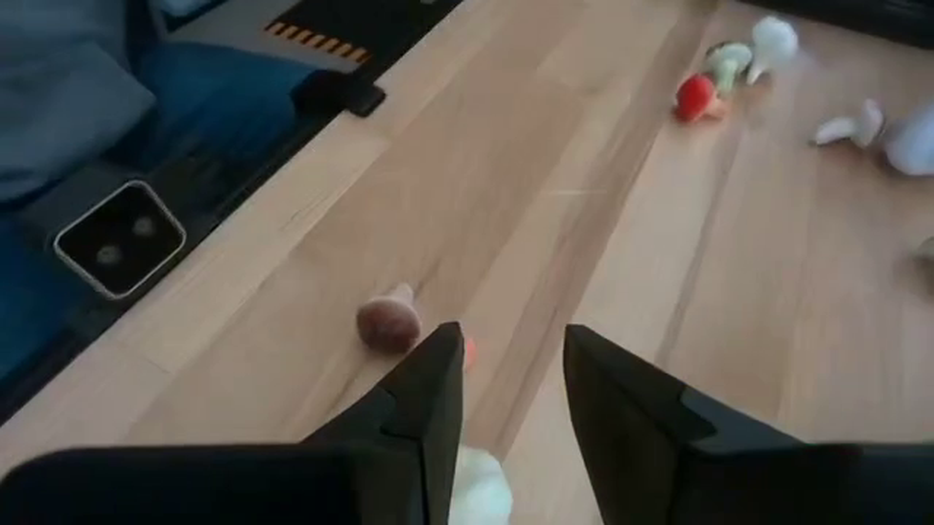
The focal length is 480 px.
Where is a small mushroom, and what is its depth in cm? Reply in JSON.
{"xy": [387, 315], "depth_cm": 19.4}
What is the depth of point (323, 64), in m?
0.327
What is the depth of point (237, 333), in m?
0.211
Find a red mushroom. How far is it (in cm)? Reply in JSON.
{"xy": [698, 102], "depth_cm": 28.9}
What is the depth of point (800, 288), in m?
0.234
